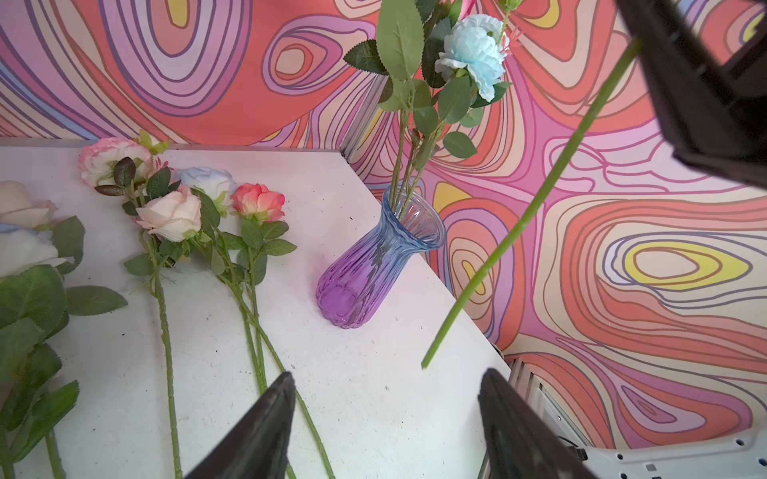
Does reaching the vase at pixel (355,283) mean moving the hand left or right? My answer: left.
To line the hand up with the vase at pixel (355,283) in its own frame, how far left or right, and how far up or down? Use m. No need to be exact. Go 0.04 metres left and 0.14 metres down.
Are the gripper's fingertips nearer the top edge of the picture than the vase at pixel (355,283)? No.
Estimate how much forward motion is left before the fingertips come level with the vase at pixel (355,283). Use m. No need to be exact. It's 0.26 metres.
